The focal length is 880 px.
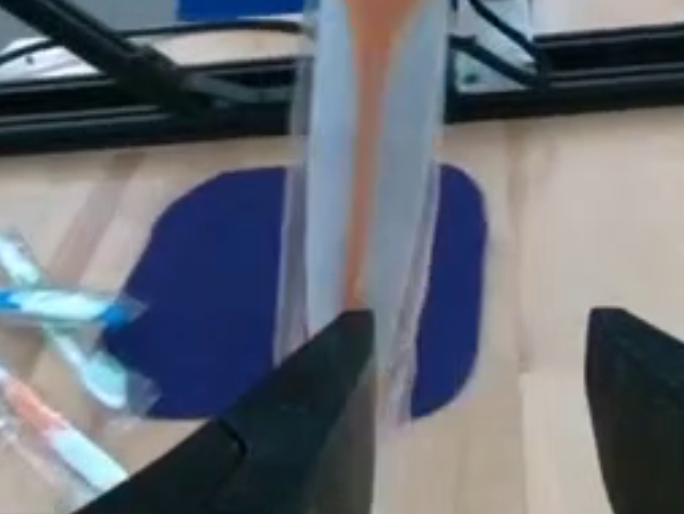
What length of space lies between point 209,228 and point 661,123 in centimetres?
27.5

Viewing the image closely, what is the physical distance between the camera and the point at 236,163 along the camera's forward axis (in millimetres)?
552

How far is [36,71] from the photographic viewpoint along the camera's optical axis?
26.55 inches

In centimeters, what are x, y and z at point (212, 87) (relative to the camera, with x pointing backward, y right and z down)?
(-57.5, -8.4, -11.1)

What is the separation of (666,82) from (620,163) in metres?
0.070

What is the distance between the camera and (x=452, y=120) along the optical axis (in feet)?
1.800

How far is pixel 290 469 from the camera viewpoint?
67 mm

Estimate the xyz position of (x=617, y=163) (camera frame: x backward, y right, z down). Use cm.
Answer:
(-49.0, 15.8, -5.3)

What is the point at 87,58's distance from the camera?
21.79 inches

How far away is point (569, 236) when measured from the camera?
17.67 inches

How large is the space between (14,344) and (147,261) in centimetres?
7.9

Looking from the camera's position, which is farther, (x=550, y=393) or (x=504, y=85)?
(x=504, y=85)

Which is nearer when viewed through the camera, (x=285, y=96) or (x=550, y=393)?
(x=550, y=393)

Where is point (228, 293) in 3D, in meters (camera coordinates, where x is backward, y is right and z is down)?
(-0.457, -0.057, 0.018)

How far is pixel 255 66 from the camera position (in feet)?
1.994

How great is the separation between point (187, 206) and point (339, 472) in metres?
0.458

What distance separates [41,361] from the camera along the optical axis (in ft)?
1.458

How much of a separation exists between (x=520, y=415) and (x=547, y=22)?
35.6cm

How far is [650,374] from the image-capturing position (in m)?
0.085

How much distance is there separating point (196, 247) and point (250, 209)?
4.0cm
